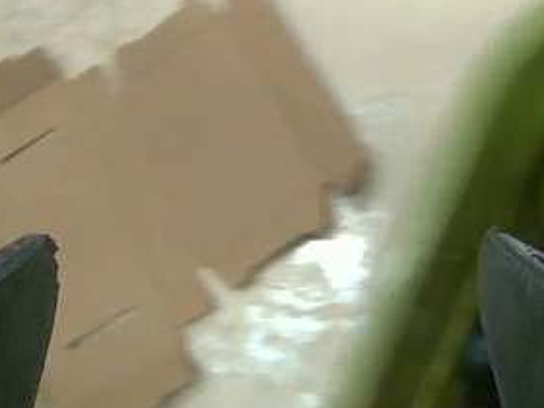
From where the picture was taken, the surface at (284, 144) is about 41.3 cm away.
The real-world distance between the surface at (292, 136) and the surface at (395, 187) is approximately 6.3 cm.
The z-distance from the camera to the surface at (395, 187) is 38.8 cm.
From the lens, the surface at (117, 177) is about 44.2 cm away.
